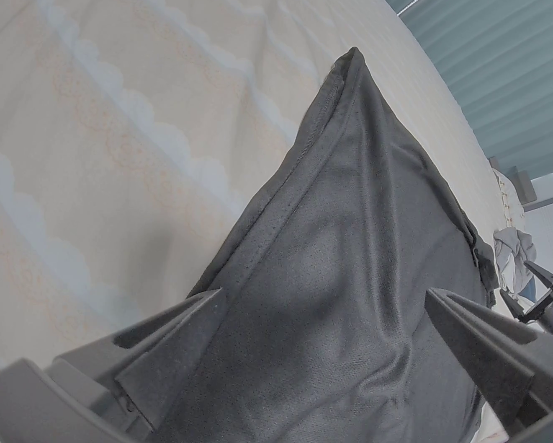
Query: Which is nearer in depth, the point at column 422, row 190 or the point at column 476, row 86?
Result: the point at column 422, row 190
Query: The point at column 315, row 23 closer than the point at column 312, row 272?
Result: no
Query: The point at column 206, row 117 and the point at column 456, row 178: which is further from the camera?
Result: the point at column 456, row 178
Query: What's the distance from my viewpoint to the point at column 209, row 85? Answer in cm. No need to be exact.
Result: 13 cm
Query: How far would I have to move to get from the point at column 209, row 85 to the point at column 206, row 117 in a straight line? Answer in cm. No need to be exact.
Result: 3 cm
